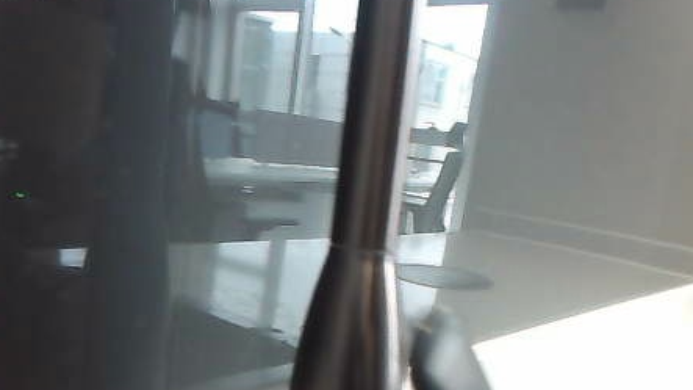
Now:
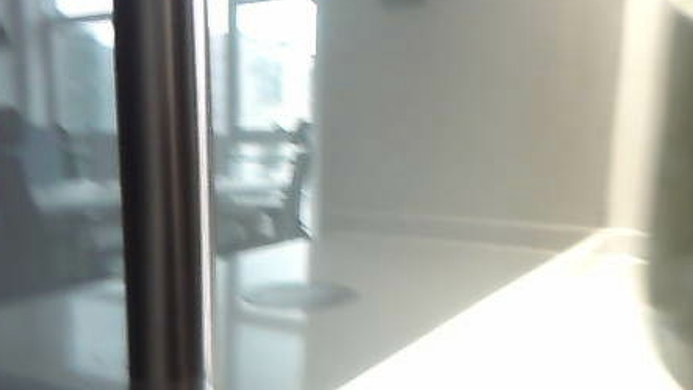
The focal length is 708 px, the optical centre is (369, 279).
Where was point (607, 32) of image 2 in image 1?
out of view
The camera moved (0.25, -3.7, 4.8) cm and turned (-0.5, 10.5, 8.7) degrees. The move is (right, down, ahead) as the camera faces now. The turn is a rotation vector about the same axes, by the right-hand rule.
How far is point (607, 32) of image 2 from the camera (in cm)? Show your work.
Match in image 1: out of view, so can't triangulate
Estimated depth ≈ 109.5 cm
